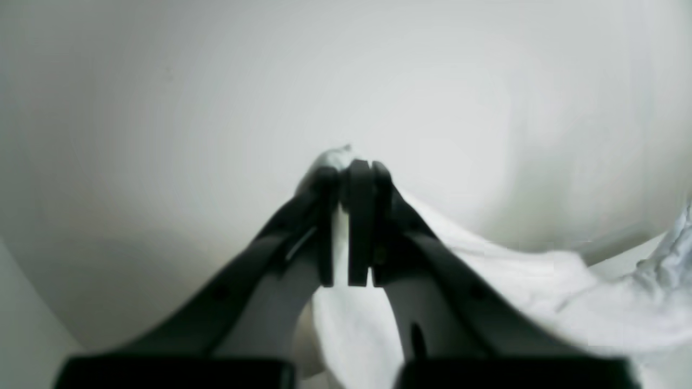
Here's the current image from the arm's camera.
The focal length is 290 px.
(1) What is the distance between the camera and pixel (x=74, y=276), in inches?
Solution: It's 22.0 in away.
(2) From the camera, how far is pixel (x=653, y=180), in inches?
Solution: Maybe 30.2 in.
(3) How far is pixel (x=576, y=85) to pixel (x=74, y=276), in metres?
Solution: Estimated: 1.093 m.
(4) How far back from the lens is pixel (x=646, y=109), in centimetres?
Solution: The camera is 68.3 cm from pixel (x=646, y=109).
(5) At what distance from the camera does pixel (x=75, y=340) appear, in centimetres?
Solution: The camera is 60.9 cm from pixel (x=75, y=340).
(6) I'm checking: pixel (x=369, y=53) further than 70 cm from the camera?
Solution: nope
